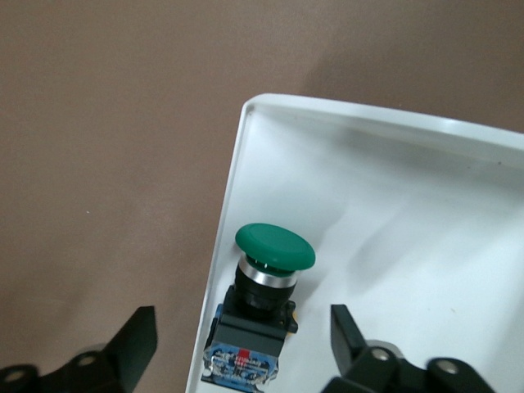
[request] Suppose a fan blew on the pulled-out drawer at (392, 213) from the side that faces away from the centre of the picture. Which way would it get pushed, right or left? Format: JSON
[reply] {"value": "left"}
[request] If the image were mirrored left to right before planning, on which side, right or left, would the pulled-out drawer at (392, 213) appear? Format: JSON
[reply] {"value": "left"}
